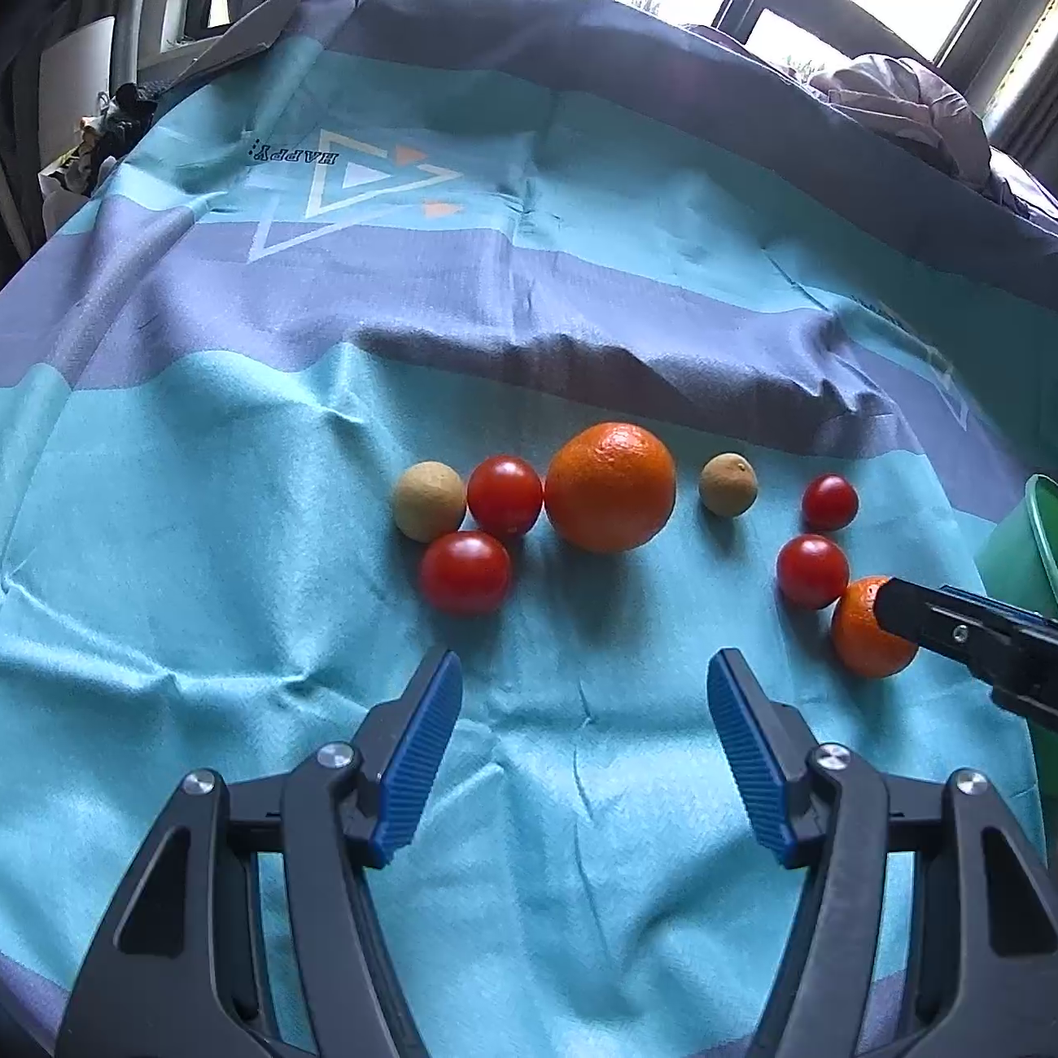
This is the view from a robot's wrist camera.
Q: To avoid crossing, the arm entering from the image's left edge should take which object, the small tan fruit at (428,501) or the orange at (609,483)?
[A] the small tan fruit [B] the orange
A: [A] the small tan fruit
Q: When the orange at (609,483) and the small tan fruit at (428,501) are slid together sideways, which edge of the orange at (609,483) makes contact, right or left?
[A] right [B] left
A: [B] left
